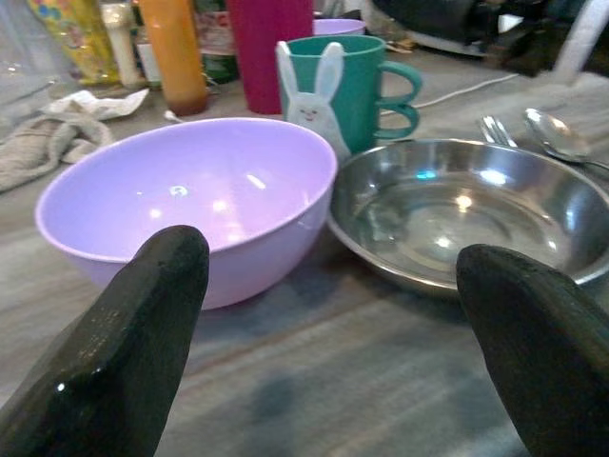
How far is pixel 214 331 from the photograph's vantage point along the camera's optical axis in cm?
18.6

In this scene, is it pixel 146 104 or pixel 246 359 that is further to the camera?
pixel 146 104

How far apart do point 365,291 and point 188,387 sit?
96 millimetres

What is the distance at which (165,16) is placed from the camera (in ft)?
1.300

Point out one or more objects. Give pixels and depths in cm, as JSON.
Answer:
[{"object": "fork", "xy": [495, 129], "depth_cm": 33.9}]

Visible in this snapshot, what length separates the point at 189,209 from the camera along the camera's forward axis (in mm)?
239

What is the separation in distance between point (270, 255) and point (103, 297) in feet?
0.300

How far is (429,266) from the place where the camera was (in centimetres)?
20.9

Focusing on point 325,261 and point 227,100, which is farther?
point 227,100

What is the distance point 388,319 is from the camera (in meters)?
0.185

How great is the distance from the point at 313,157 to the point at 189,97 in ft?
0.968

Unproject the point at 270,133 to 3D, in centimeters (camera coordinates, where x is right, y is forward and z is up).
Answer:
(-2.3, 23.6, 5.8)

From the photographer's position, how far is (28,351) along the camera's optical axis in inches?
7.22

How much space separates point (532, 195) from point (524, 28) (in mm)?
102

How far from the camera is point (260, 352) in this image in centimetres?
17.5

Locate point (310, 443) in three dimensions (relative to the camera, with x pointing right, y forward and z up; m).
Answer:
(0.001, 0.142, -0.079)

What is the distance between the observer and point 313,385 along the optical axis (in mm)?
160

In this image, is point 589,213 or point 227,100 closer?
point 589,213
